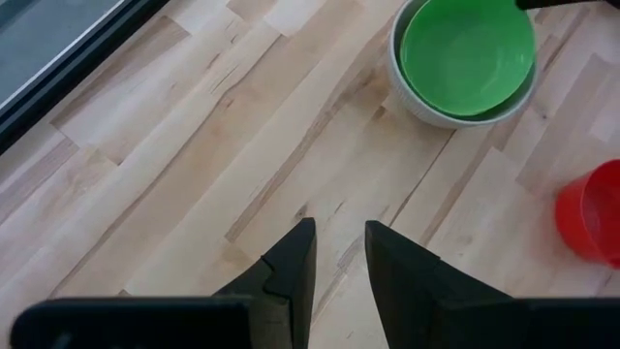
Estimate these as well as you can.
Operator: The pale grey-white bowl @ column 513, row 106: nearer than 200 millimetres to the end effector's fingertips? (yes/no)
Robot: no
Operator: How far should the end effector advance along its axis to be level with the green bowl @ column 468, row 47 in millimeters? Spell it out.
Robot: two hundred seventy millimetres
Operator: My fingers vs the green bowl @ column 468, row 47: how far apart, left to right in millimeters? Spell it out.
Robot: right by one hundred fifty-eight millimetres
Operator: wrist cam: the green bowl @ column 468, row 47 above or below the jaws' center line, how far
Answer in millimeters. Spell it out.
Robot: up by seventy-three millimetres
